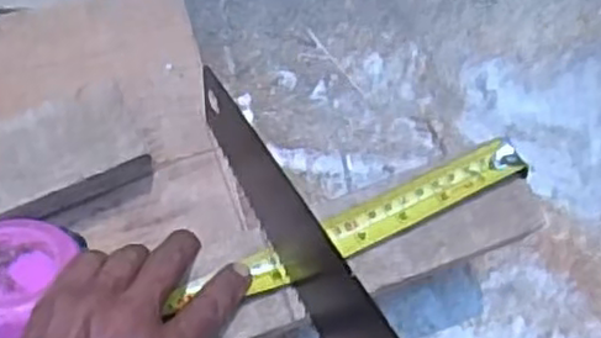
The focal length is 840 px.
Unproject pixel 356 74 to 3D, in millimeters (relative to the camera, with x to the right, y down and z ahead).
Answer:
(38, -67, 608)

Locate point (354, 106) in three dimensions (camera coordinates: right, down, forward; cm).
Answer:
(3.7, -4.4, 60.1)

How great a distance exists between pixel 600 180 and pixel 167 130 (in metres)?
0.303

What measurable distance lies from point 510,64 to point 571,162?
0.082 m

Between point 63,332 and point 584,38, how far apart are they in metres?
0.443

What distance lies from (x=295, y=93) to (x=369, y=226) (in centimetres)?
16.4

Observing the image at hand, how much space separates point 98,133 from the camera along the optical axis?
45.6 centimetres

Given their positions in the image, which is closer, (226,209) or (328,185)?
(226,209)

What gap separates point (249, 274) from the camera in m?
0.441

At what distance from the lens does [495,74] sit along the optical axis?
2.040 feet

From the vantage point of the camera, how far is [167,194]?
48.7cm

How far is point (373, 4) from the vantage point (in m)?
0.622

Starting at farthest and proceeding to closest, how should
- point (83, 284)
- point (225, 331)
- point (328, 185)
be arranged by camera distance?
1. point (328, 185)
2. point (225, 331)
3. point (83, 284)

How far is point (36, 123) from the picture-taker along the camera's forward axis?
0.453 meters

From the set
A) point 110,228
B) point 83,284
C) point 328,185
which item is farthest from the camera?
point 328,185

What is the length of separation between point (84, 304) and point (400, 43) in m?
0.333

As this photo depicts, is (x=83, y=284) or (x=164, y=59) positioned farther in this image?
(x=164, y=59)

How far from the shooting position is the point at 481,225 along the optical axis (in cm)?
46.9

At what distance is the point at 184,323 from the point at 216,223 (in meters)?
0.107

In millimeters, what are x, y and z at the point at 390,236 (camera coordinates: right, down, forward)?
(48, 36, 459)

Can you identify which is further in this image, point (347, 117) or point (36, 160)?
point (347, 117)

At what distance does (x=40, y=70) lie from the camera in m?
0.503

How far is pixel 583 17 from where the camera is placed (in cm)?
64.2
